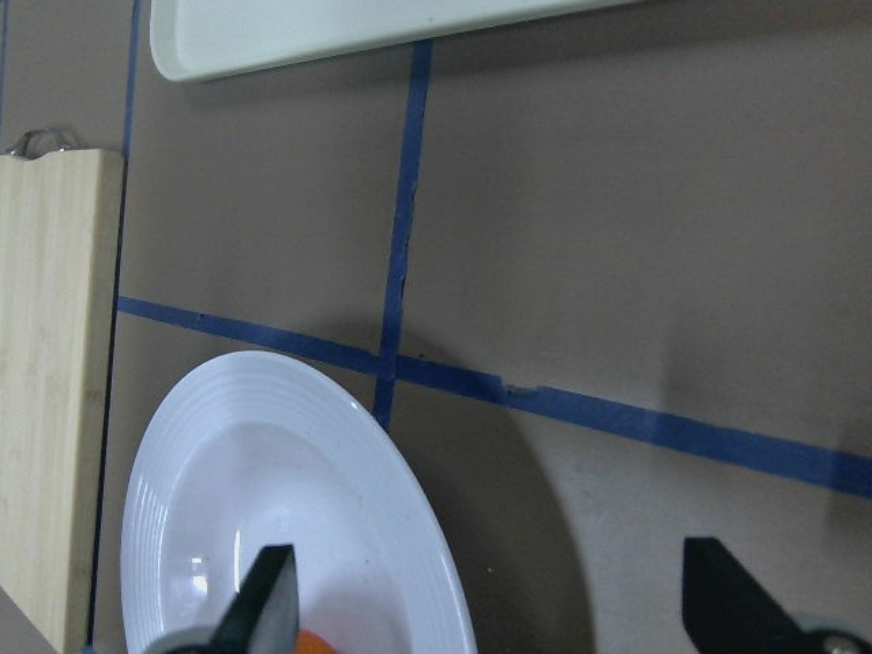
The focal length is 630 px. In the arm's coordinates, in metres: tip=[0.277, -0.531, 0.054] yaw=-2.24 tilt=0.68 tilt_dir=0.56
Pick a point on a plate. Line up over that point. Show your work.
Plate: pixel (259, 455)
Where the gripper would land: (577, 519)
Gap right in the image ≈ -0.140 m
Gap up in the image ≈ 0.016 m
Image right, in the arm's axes = (cos(yaw), sin(yaw)) = (cos(-2.24), sin(-2.24)) = (-0.620, -0.784)
Image up, in the arm's axes = (-sin(yaw), cos(yaw)) = (0.784, -0.620)
Move = gap right × image right + gap up × image up = -0.140 × (-0.620, -0.784) + 0.016 × (0.784, -0.620) = (0.099, 0.100) m
New position = tip + move = (0.277, -0.531) + (0.099, 0.100) = (0.376, -0.431) m
Distance to move = √(0.099² + 0.100²) = 0.141 m
Already lined up (within 0.02 m)? 0.141 ≥ 0.02, so no
